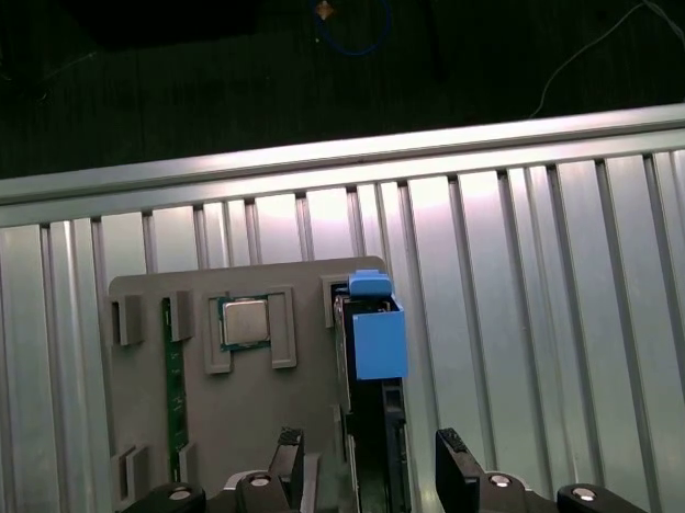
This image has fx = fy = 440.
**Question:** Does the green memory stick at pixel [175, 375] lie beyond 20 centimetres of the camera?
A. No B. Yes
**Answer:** B

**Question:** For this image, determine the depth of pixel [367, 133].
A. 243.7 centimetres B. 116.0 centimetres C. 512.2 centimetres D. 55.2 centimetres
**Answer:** B

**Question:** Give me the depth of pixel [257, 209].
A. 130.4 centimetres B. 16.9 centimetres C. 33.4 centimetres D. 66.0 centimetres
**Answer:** C

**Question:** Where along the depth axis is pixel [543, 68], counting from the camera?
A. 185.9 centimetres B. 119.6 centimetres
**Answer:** B

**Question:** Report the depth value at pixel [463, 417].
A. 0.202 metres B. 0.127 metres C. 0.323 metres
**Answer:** C

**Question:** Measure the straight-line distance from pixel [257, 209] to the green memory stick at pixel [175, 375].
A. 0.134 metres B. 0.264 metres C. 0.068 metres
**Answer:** A

